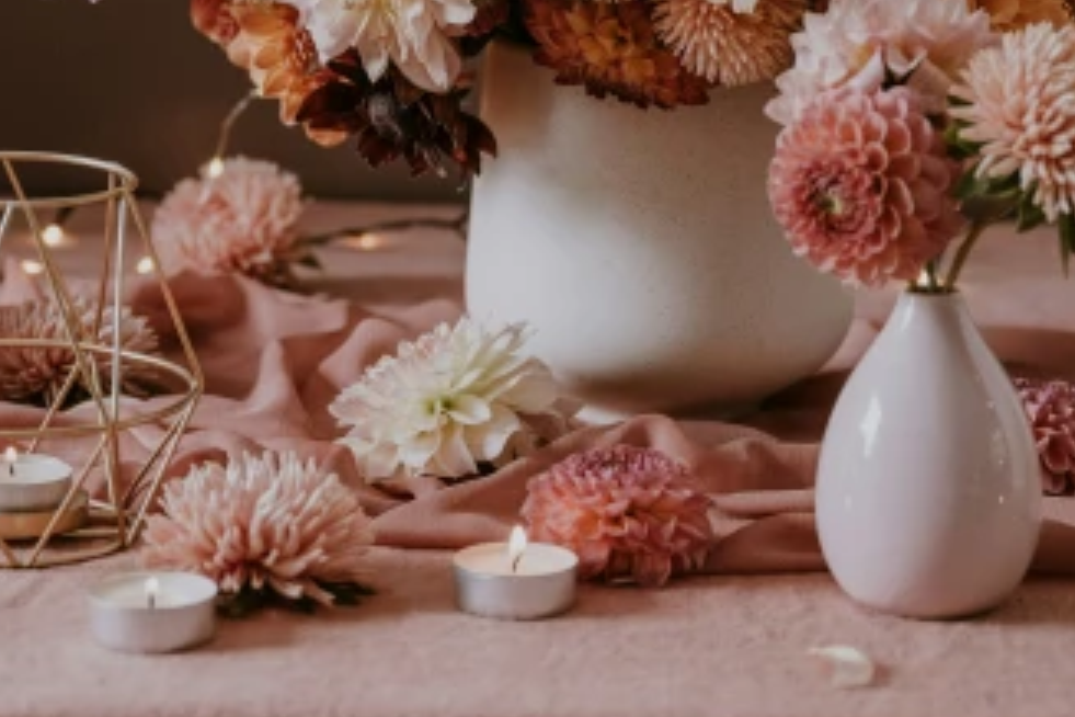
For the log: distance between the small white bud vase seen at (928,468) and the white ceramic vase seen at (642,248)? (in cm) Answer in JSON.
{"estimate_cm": 21}
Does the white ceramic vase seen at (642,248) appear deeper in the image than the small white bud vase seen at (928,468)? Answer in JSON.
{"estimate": true}
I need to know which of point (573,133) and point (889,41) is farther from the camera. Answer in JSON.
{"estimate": "point (573,133)"}
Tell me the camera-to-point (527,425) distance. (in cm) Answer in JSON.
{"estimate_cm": 129}
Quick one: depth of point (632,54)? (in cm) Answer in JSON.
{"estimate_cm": 127}
